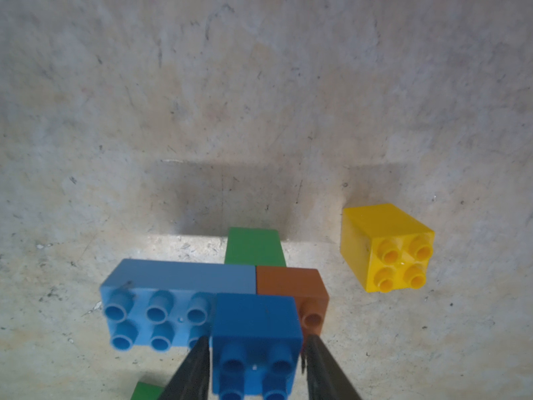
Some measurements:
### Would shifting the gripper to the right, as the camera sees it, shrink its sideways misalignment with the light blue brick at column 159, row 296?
no

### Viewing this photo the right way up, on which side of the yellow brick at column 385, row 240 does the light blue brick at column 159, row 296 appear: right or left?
left

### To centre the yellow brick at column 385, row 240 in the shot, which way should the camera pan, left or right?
right

